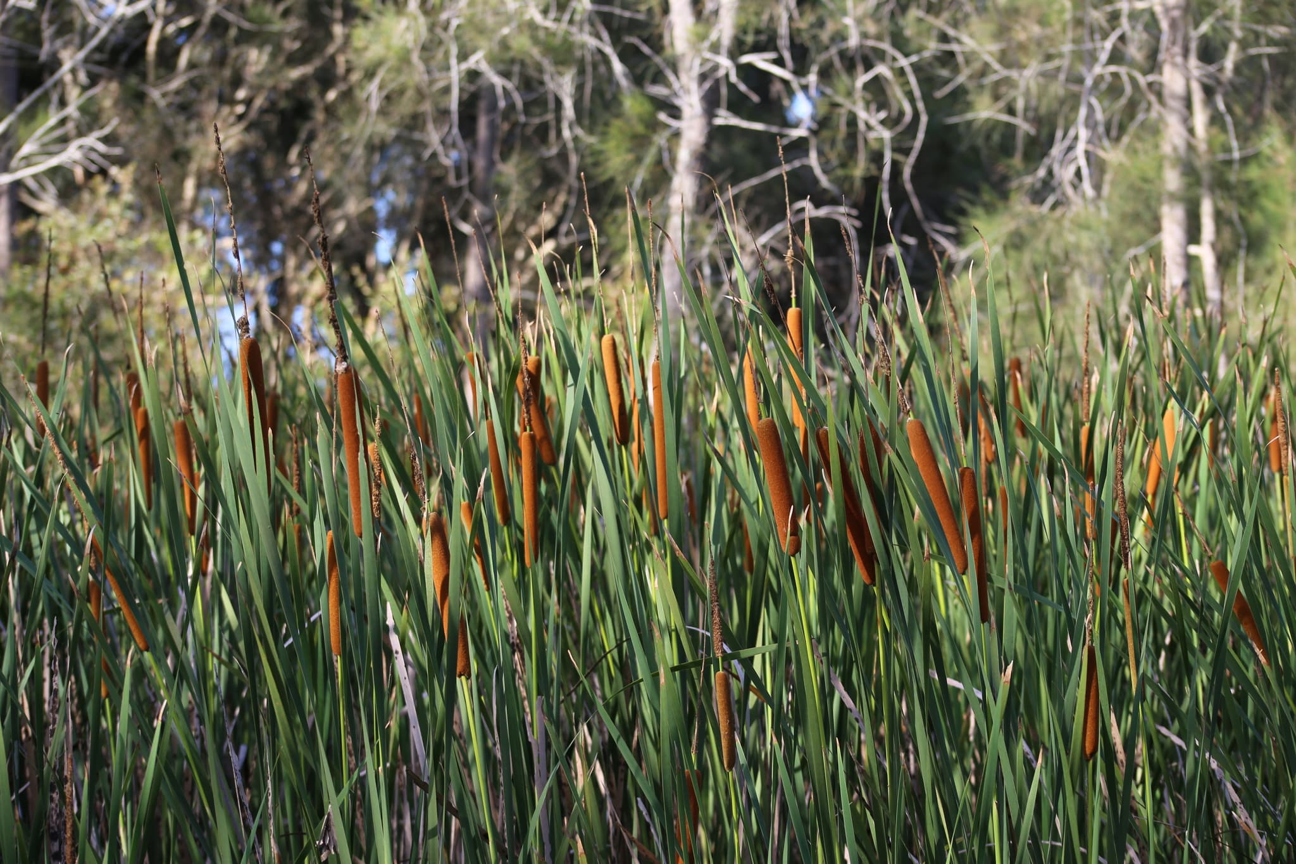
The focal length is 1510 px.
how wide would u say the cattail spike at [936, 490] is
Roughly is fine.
2 cm
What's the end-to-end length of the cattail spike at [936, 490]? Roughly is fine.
18 cm
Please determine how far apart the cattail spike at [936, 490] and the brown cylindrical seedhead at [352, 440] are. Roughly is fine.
64 cm
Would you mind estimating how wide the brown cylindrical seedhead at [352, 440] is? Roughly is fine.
2 cm
